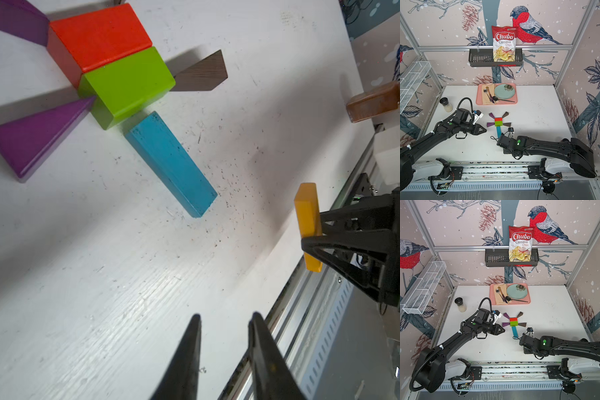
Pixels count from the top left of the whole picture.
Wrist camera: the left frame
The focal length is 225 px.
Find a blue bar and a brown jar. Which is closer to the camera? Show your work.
Blue bar: pixel (171, 162), depth ≈ 19.2 cm
Brown jar: pixel (373, 102), depth ≈ 43.3 cm
Depths: 19.2 < 43.3
Answer: blue bar
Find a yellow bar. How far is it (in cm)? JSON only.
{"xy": [307, 214], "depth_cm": 21.5}
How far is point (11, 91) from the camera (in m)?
0.141
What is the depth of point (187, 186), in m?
0.200
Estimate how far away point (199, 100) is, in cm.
23.4
